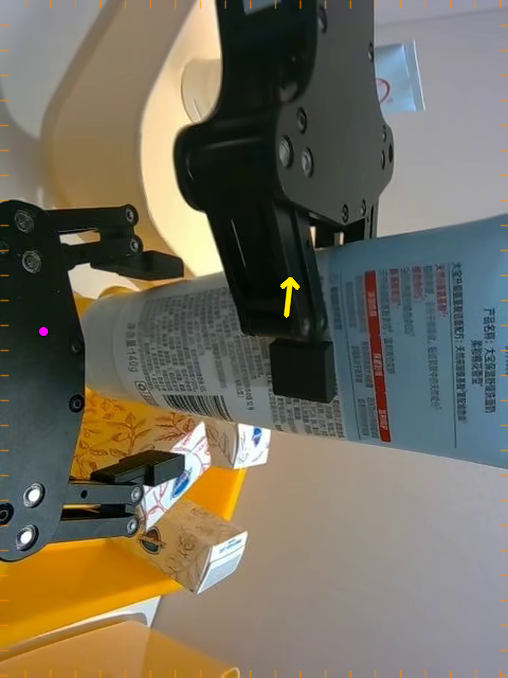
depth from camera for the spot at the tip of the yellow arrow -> ~9.3 centimetres.
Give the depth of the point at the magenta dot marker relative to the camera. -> ~11.1 centimetres.
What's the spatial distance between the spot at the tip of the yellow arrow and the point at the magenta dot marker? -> ~6.8 centimetres.
